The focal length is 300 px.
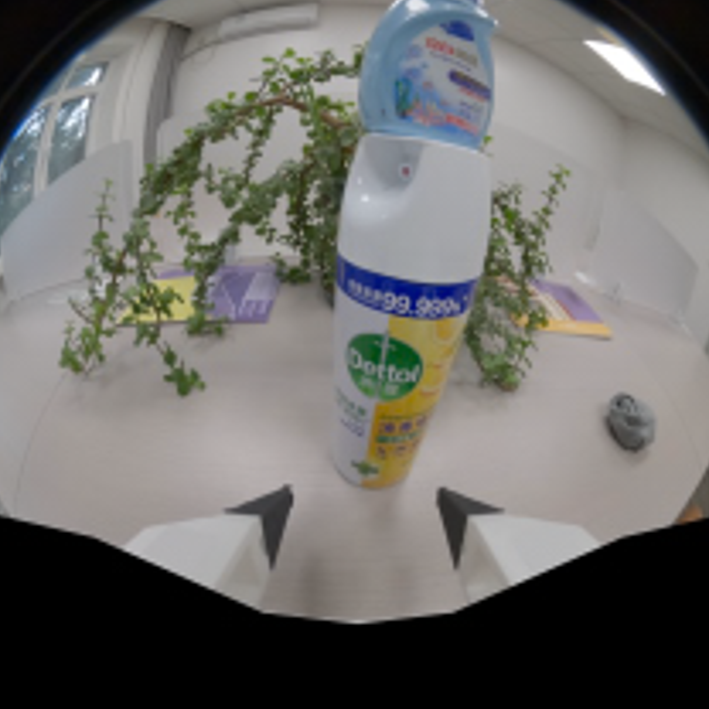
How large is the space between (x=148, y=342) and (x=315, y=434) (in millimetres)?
195

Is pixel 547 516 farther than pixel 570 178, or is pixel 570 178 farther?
pixel 570 178

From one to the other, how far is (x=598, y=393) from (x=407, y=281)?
0.369 meters

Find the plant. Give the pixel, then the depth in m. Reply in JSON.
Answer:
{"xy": [257, 195], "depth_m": 0.290}

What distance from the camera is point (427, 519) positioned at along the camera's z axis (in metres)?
0.186

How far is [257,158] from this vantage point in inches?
14.95

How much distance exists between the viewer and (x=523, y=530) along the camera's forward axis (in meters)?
0.074

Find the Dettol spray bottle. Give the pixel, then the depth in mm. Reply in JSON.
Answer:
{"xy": [400, 315], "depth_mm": 111}

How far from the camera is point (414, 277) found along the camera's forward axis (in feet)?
0.333

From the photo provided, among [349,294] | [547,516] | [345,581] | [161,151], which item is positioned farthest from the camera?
[161,151]

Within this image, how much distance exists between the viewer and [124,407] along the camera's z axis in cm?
23.7

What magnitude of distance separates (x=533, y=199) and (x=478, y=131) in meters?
0.511

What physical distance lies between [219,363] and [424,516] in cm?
25.1

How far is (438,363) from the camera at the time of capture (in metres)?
0.129

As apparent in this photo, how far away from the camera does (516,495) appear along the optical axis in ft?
0.650

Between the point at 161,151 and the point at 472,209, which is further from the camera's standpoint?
the point at 161,151

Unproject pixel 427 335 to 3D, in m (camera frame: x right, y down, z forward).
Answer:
(0.029, -0.008, 0.117)

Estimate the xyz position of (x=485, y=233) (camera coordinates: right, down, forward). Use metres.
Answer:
(0.051, -0.047, 0.101)

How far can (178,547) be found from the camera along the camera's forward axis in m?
0.064
